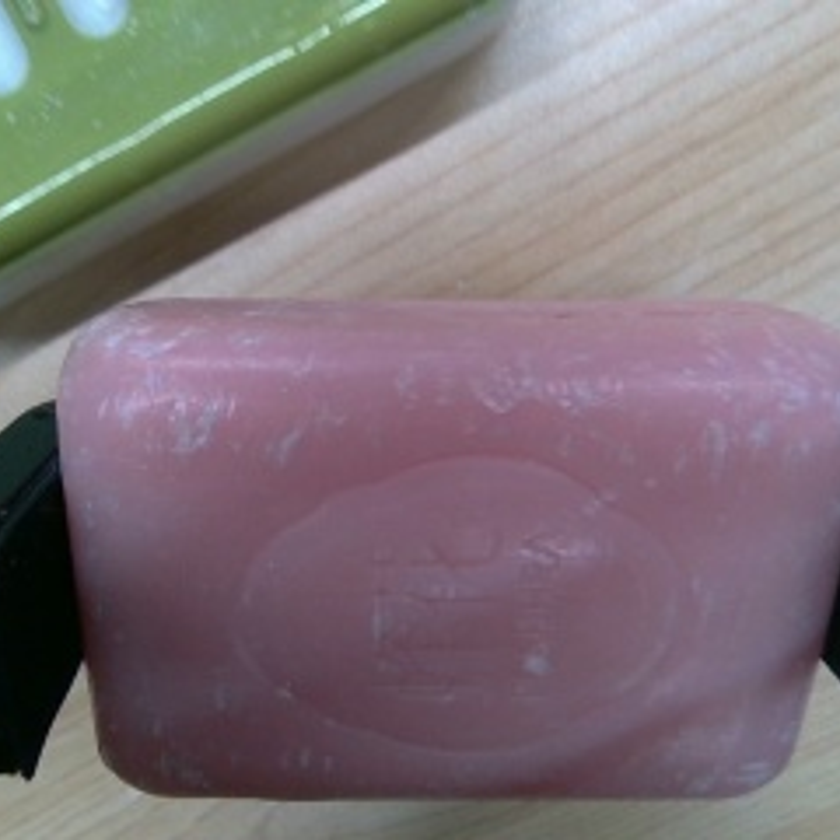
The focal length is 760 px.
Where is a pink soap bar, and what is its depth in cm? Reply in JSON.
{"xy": [463, 523], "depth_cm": 6.2}
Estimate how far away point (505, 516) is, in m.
0.062
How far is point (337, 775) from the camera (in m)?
0.071
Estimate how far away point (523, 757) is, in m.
0.071
